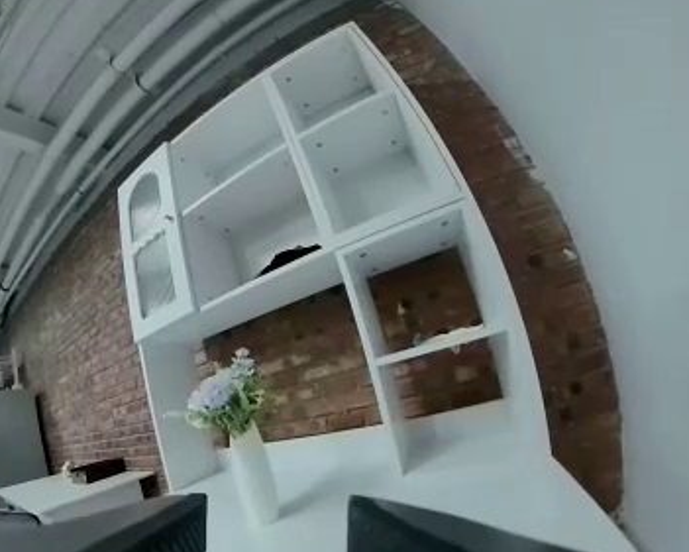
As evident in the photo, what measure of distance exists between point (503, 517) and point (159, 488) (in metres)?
1.45

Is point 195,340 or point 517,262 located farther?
point 195,340

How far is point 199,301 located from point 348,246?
0.43m

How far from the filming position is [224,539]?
0.35 m

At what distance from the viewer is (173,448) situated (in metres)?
0.71

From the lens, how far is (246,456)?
1.449ft

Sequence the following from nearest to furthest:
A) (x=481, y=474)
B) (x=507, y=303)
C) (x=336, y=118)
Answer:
(x=481, y=474) → (x=507, y=303) → (x=336, y=118)

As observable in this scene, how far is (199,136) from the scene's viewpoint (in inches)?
37.13

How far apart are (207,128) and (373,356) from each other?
2.989 ft

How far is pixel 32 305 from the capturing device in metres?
1.79

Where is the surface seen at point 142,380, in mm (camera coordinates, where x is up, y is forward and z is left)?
(-466, 1134, 954)

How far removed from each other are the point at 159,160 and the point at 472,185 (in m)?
0.99

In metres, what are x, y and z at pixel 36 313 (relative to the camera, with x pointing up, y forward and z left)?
(-0.161, 1.725, 2.642)

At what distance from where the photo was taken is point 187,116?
4.636 ft

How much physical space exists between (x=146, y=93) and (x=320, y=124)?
3.667ft

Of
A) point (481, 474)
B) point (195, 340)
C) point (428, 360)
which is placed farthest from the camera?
point (195, 340)

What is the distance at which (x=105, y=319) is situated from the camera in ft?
4.32

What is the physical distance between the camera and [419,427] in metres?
0.71

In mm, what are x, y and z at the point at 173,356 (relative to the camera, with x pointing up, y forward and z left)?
(-265, 894, 591)

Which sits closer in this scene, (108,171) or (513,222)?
(513,222)

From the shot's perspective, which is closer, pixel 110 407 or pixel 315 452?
pixel 315 452

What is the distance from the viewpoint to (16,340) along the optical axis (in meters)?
1.88

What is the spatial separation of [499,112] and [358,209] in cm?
56.4
